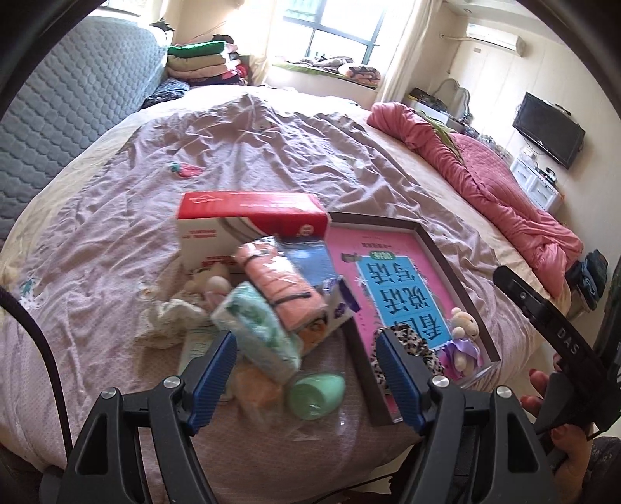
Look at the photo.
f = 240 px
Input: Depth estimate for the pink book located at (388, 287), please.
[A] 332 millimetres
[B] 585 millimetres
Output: A
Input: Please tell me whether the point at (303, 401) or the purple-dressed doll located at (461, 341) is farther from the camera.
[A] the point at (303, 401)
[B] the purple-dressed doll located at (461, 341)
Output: B
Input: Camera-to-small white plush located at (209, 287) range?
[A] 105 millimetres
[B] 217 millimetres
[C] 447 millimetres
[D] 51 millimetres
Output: B
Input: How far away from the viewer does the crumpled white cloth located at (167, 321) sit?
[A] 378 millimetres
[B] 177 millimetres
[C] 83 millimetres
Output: B
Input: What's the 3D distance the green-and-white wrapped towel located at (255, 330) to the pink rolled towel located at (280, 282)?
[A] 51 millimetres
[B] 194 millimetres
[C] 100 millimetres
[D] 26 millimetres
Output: A
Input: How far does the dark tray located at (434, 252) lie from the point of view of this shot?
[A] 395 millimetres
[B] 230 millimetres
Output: A
